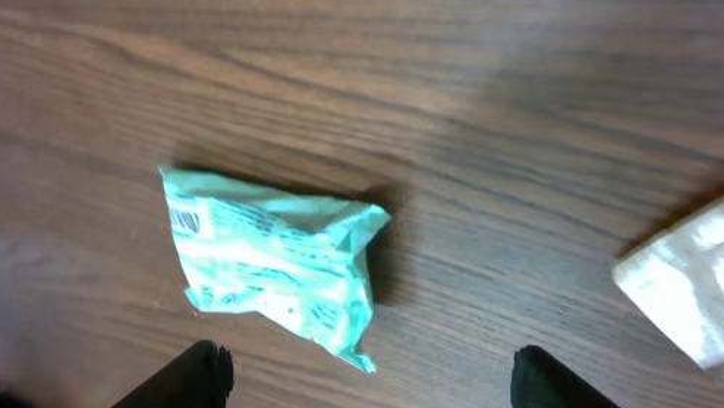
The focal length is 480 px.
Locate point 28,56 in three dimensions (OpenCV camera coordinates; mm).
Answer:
(-181, -80, 261)

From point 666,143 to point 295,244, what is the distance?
14.0 cm

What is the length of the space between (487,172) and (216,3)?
0.132 m

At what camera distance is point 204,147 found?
23.5cm

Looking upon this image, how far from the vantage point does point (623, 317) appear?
18.1 cm

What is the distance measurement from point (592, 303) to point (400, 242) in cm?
8.1

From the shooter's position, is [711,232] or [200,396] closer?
[200,396]

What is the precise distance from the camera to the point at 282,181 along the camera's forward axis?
0.224m

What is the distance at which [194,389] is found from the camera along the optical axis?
0.075 m

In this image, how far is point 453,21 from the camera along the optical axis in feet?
0.532

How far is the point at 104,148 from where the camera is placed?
0.874ft

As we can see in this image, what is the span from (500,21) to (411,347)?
153 mm

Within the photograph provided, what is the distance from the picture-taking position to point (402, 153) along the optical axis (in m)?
0.191

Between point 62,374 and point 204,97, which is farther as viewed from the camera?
point 62,374

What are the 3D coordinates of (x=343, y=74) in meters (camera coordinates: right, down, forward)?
(-0.007, -0.051, 0.188)

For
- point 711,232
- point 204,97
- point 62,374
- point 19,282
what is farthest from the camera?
point 62,374

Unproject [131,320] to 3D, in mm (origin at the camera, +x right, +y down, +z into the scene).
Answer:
(-156, 79, 329)

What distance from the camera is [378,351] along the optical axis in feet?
0.797

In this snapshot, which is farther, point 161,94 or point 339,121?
point 161,94

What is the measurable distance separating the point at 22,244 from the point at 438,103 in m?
0.327

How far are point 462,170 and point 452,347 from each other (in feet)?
0.290

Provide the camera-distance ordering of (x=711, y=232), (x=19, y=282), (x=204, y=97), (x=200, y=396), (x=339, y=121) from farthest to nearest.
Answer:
(x=19, y=282) → (x=204, y=97) → (x=339, y=121) → (x=711, y=232) → (x=200, y=396)

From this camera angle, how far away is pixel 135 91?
0.783 feet
